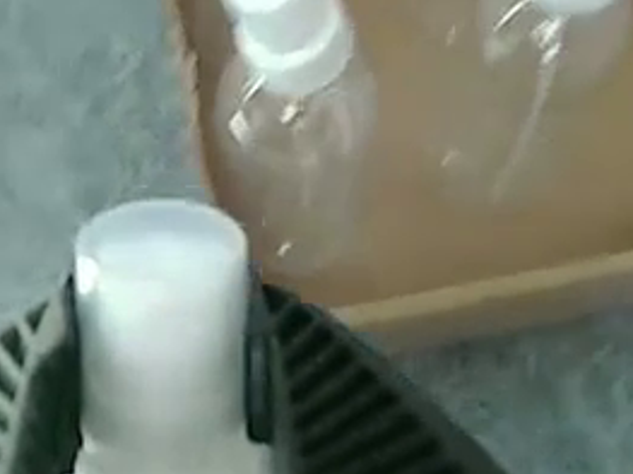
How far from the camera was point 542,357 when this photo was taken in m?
0.347

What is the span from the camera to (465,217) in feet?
1.217

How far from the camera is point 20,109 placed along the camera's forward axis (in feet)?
1.249

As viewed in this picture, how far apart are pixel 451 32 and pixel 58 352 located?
292mm

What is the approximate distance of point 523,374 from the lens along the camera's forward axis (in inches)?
13.61

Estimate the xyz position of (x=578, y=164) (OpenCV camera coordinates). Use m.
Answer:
(0.088, -0.025, 0.376)

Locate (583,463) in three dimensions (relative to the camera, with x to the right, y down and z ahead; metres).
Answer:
(0.080, 0.068, 0.338)

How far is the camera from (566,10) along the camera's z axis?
0.943 feet

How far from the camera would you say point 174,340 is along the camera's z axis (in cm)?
12.6

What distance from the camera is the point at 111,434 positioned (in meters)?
0.132

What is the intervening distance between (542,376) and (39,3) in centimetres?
22.2

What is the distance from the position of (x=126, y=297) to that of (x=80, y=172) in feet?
0.845

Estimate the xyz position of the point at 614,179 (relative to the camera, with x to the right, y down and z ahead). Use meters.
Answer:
(0.100, -0.020, 0.375)

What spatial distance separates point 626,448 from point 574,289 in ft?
0.188

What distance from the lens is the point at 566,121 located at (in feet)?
1.244

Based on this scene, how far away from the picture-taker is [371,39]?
0.391 m
